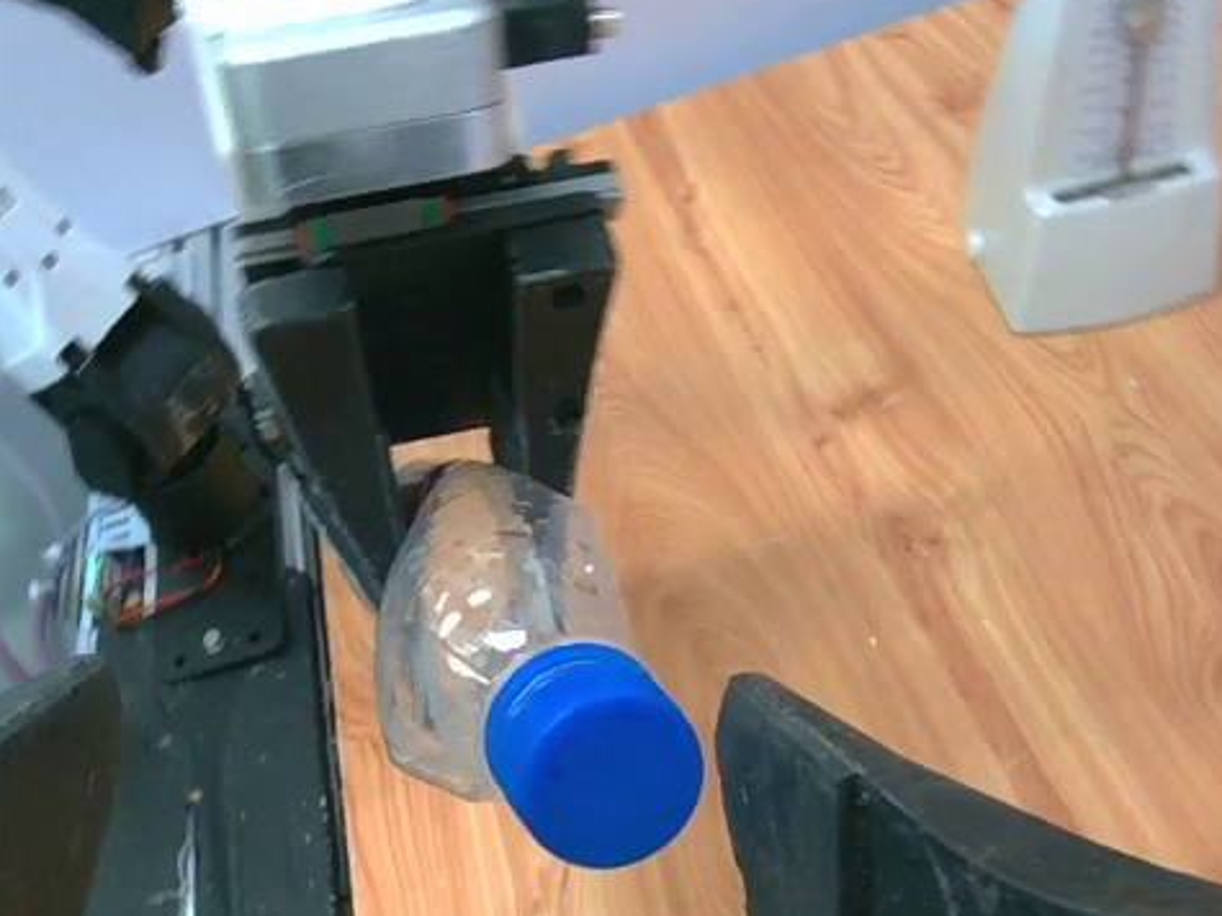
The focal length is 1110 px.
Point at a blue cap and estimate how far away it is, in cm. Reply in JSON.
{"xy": [595, 757], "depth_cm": 15.9}
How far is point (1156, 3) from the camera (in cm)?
44.0
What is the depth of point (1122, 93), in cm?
46.6
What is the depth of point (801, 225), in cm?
63.5
